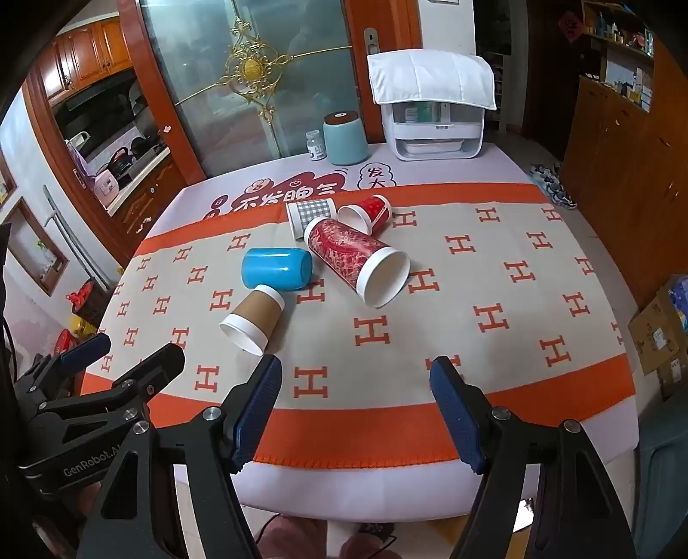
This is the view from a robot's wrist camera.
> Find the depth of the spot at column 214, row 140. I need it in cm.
75.9 cm
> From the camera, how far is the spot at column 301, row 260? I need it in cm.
41.4 cm
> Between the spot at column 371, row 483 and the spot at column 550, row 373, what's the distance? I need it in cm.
29.2 cm
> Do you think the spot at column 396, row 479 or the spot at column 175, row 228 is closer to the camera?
The spot at column 396, row 479
